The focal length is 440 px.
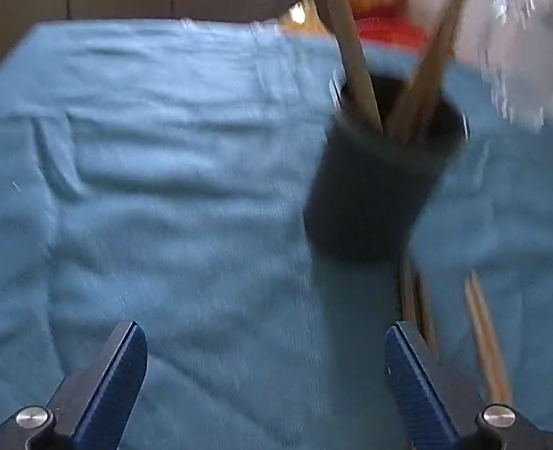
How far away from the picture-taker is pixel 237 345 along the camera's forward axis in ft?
0.754

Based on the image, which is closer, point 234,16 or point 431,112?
point 431,112

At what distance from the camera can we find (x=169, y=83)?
40.4 centimetres

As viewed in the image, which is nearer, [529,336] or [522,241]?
[529,336]

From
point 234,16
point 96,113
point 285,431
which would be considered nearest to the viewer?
point 285,431

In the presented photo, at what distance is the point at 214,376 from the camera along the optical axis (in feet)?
0.705

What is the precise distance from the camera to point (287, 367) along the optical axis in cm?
22.6

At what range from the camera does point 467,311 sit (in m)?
0.270

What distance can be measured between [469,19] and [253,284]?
0.932 metres

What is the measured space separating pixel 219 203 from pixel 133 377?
8.12 inches

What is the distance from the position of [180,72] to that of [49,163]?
179 mm

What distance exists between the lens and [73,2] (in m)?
1.252

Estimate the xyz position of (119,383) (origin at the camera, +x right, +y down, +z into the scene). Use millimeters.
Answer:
(-36, 37, 93)

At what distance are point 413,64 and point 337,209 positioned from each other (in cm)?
37.6

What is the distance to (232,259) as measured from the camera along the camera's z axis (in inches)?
10.63

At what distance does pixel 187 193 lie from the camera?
11.97 inches

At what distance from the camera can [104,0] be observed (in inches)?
49.89

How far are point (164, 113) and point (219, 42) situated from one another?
17.1 cm

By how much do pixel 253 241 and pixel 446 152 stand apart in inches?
5.18

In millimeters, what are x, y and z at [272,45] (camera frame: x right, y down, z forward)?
(-5, -217, 503)

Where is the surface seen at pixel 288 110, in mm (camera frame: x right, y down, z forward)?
(12, -106, 399)

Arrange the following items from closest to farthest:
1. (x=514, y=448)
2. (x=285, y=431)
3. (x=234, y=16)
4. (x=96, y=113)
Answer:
1. (x=514, y=448)
2. (x=285, y=431)
3. (x=96, y=113)
4. (x=234, y=16)

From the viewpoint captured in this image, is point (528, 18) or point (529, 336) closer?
point (529, 336)
